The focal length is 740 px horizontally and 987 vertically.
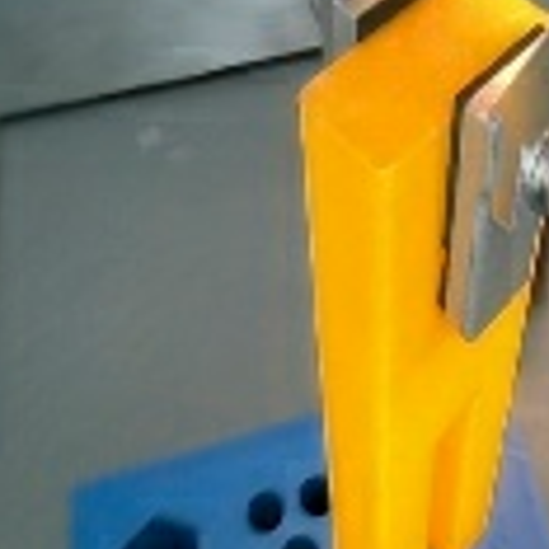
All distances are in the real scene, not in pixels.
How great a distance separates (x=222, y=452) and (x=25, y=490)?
0.441ft

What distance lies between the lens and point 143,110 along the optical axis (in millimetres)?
610

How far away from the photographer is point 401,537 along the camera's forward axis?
183 mm

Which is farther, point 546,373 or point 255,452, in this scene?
point 546,373

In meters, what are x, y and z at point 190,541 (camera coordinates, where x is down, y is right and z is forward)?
(0.102, -0.042, 0.373)

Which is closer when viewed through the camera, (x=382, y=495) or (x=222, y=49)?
(x=382, y=495)

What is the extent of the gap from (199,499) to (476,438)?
207 mm

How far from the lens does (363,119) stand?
118mm

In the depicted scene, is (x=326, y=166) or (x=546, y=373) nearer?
(x=326, y=166)

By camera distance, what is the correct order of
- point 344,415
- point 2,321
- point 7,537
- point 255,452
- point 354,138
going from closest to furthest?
1. point 354,138
2. point 344,415
3. point 255,452
4. point 7,537
5. point 2,321

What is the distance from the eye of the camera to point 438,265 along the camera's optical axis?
0.133m

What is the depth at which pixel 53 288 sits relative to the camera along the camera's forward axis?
1.714ft

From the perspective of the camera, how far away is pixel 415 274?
0.129m

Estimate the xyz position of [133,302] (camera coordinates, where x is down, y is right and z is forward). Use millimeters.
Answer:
(15, -91, 508)

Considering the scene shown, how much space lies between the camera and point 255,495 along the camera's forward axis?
1.201 feet

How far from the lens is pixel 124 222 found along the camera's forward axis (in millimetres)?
547

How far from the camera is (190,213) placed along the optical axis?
0.544m

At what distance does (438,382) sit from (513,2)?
0.060m

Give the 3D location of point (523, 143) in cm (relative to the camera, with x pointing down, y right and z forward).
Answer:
(-1.5, 3.8, 11.1)

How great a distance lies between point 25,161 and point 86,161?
0.152ft

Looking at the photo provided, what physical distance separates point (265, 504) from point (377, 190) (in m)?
0.274

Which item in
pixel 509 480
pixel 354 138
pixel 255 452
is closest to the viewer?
pixel 354 138

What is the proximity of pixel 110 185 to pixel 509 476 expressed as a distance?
1.123ft
